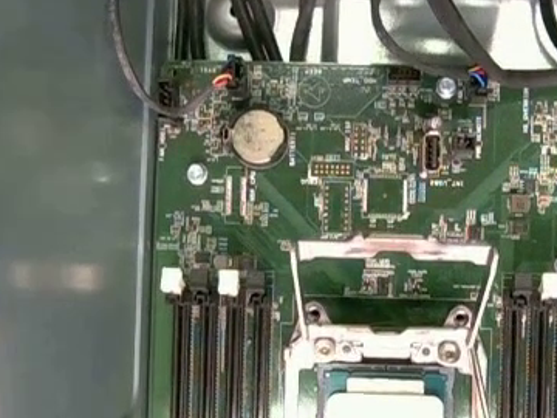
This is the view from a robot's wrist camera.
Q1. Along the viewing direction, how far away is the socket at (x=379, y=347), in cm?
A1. It's roughly 22.1 cm from the lens.

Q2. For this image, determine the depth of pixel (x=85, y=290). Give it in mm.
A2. It's about 196 mm away.

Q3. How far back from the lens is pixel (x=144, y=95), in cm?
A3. I'd estimate 21.7 cm.

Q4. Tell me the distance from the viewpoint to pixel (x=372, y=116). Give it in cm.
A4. Maybe 23.3 cm.

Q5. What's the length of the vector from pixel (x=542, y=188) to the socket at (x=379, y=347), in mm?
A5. Roughly 86 mm.

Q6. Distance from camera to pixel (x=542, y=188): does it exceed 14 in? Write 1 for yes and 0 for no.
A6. 0

